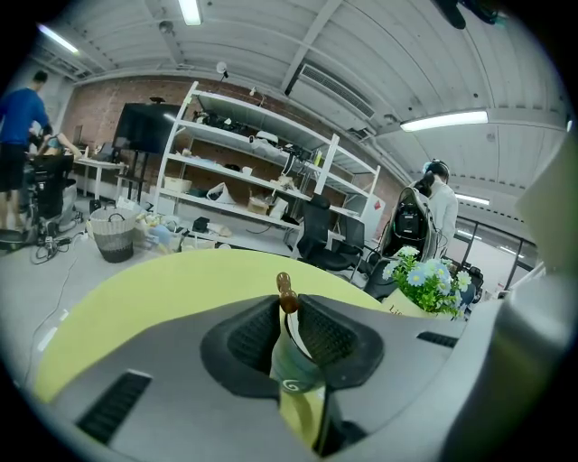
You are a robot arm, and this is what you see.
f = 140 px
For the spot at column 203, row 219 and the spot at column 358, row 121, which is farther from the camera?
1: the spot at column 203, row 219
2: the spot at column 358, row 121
2

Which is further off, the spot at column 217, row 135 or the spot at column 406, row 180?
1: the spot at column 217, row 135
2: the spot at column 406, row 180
2

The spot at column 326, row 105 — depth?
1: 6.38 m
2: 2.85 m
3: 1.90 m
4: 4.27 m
3

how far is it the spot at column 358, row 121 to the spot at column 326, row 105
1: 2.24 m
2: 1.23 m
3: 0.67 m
3

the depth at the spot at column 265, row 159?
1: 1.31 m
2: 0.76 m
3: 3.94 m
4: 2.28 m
4

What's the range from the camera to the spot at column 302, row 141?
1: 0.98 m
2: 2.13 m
2

